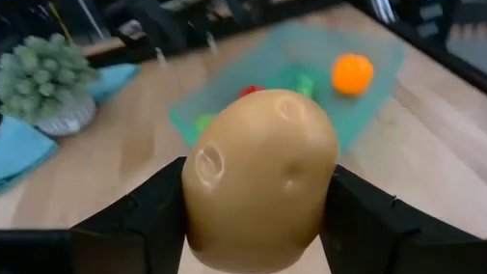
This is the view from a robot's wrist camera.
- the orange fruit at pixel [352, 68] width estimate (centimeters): 5.0
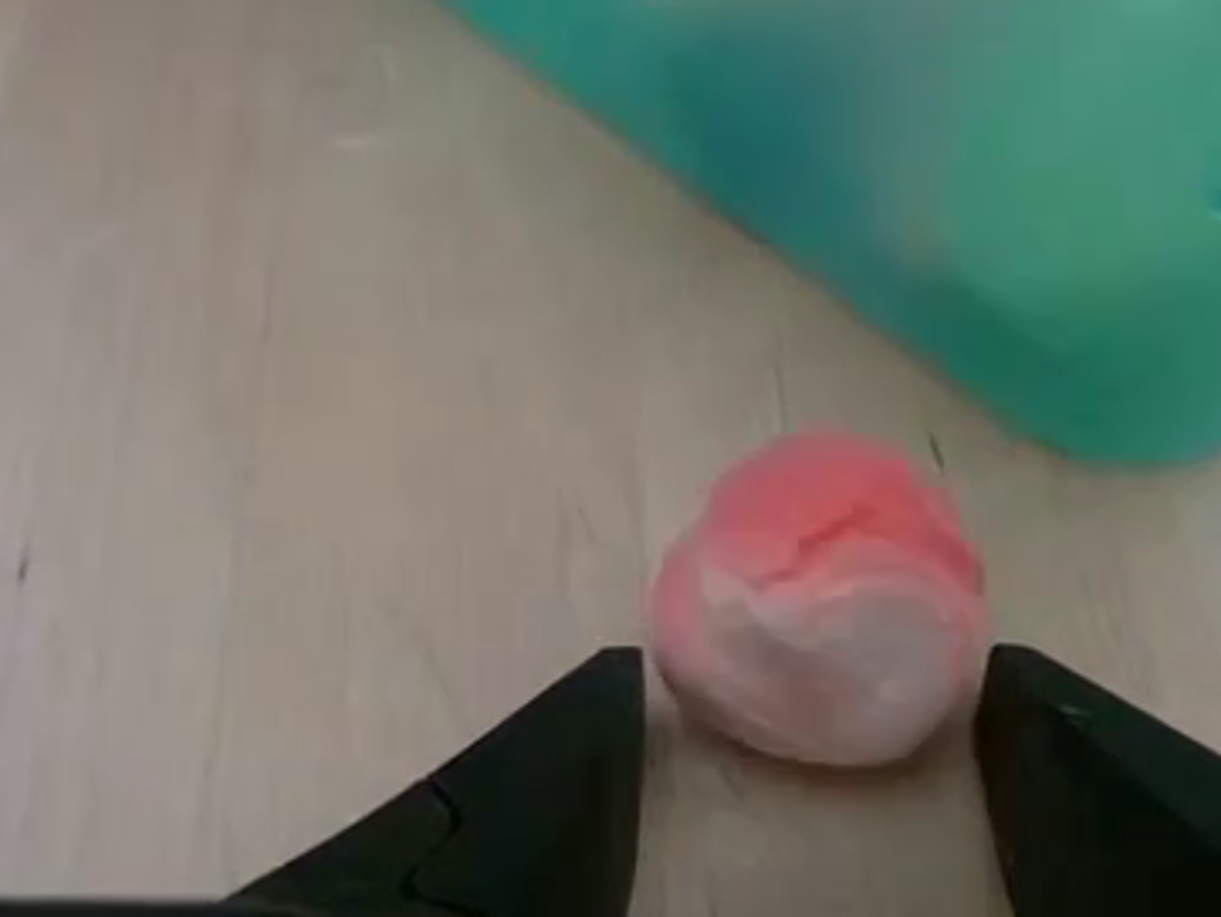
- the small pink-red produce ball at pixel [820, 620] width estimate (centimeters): 3.1
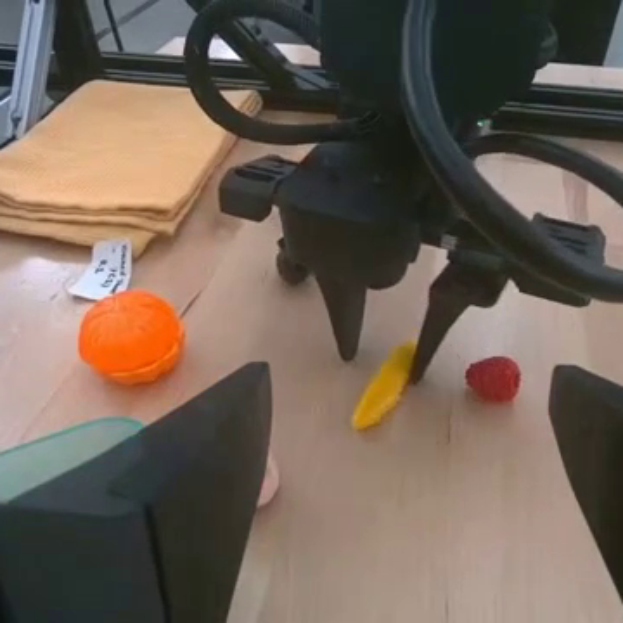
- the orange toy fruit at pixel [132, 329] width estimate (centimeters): 5.2
